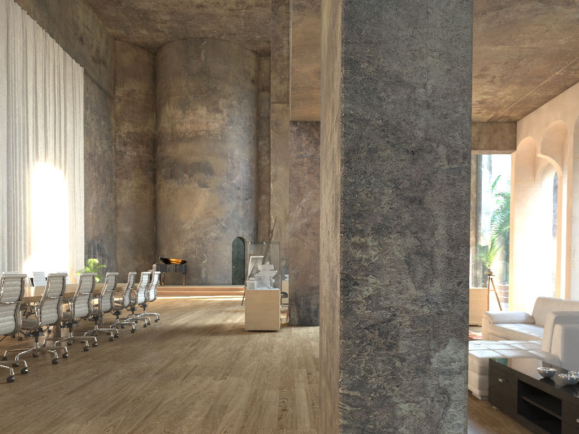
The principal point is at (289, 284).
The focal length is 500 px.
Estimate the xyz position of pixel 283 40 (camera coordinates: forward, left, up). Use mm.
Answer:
(16221, 194, 7943)

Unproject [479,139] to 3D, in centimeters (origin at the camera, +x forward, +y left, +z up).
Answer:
(932, -356, 272)

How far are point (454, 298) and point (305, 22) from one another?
4.91m

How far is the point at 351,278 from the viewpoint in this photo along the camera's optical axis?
1.71 m

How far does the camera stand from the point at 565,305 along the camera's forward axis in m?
5.96

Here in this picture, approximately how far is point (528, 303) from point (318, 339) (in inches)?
180

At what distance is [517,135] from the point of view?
30.5 feet

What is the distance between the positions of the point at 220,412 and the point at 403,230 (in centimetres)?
248

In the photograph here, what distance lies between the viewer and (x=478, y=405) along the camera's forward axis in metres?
3.93

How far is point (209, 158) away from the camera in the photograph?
22674 mm

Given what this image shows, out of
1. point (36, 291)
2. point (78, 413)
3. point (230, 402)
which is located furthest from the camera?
point (36, 291)

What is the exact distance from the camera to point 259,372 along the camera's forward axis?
16.9 ft

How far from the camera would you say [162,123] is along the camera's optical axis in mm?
23416

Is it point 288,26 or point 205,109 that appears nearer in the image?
point 288,26

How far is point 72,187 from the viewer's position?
1792cm

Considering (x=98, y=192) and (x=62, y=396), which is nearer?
(x=62, y=396)

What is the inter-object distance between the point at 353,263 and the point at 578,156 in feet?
24.0

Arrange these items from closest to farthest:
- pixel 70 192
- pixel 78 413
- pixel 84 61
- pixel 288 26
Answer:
pixel 78 413 < pixel 288 26 < pixel 70 192 < pixel 84 61

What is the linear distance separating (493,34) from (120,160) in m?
20.1

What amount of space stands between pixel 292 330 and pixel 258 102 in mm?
18650

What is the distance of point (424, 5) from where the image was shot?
5.51ft

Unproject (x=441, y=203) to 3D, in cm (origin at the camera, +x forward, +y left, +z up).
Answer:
(170, -52, 28)

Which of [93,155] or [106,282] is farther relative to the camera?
[93,155]
